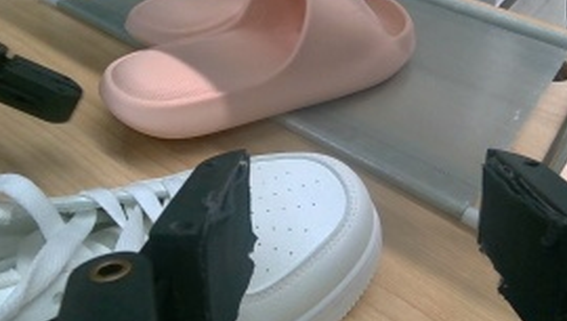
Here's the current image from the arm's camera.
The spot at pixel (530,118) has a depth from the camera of 332 millimeters.
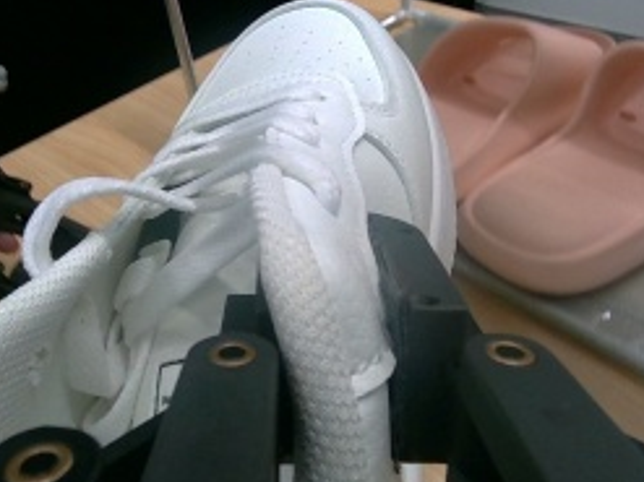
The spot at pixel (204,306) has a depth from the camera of 130 millimeters.
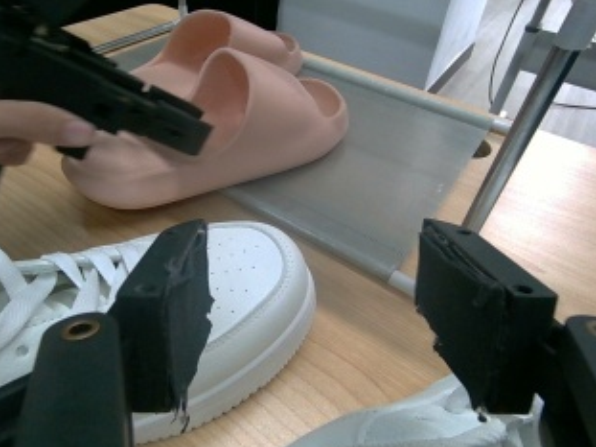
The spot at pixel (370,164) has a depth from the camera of 379 millimeters.
